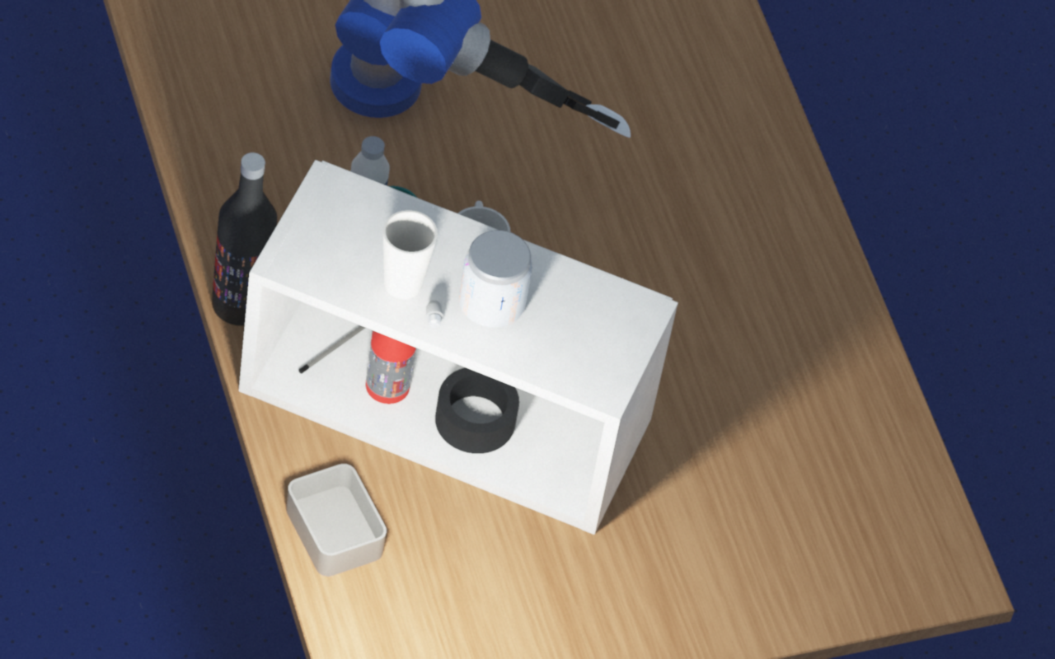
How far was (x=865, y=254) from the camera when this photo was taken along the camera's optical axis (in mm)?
6824

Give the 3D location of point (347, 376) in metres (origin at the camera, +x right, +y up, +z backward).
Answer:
(-0.236, -0.061, -5.496)

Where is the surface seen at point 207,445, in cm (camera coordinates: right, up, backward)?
(-49.3, -17.8, -646.2)

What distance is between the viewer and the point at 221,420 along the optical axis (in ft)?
21.301

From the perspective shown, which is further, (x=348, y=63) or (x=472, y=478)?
(x=348, y=63)

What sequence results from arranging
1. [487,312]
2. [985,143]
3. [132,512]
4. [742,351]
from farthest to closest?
[985,143]
[132,512]
[742,351]
[487,312]

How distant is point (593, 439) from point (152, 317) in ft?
4.310

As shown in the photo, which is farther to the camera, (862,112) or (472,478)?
(862,112)

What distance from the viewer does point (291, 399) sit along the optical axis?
546.4 centimetres

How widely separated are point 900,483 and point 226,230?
37.15 inches

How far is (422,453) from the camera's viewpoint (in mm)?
5436

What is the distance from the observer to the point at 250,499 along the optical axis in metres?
6.412

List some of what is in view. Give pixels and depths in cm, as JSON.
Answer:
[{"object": "bottle", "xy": [241, 240], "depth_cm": 539.9}, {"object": "pencil", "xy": [330, 349], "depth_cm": 550.9}]

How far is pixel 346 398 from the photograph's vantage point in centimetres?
547.5

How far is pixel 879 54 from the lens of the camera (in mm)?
7080

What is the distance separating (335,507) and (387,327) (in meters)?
0.279

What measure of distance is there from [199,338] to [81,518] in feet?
1.264

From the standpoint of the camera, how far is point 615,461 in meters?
5.327
